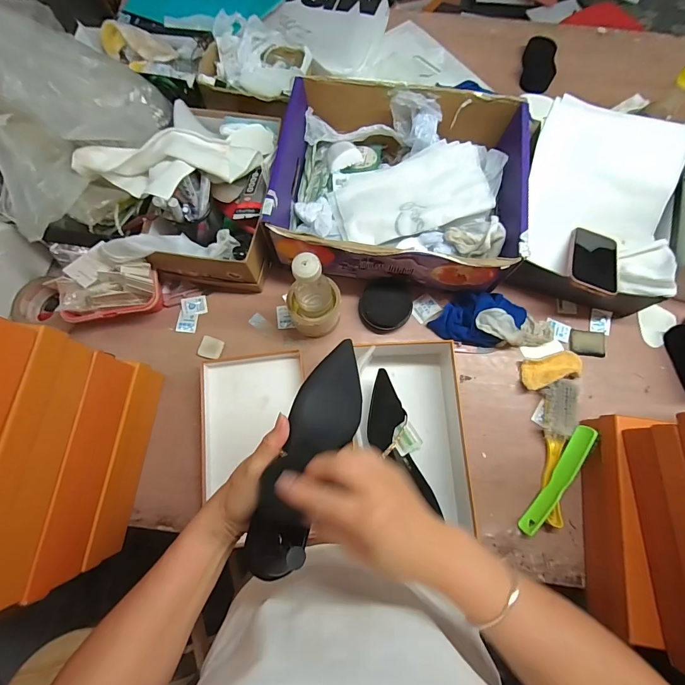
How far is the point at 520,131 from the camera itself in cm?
58.8

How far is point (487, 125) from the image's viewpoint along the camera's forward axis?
644 millimetres

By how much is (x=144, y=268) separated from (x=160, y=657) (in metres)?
0.527

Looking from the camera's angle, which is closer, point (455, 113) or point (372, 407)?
point (372, 407)

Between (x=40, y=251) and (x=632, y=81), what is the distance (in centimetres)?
131.5

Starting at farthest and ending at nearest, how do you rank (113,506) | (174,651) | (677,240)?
1. (677,240)
2. (113,506)
3. (174,651)

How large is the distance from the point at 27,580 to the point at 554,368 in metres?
0.781

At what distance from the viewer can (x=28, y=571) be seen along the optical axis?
1.285 feet

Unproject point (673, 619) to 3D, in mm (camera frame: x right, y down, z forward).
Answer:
(402, 335, 435)

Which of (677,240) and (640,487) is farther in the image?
(677,240)

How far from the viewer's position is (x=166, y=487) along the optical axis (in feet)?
1.958

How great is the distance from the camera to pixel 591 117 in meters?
0.627

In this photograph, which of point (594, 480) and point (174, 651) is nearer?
point (174, 651)

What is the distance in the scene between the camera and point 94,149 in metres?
0.553

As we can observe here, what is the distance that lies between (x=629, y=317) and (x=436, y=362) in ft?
1.182

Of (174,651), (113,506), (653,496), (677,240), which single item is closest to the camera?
(174,651)

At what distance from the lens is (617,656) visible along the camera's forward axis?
26.2 cm

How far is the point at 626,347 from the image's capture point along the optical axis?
64.7cm

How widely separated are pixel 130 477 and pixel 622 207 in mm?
954

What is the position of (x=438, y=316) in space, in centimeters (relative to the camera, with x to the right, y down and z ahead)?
(17.6, -4.8, 65.5)

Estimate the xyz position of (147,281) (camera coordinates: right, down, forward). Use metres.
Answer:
(-0.329, -0.103, 0.607)

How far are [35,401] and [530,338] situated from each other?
0.708 m

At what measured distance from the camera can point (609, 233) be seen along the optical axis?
0.641 meters
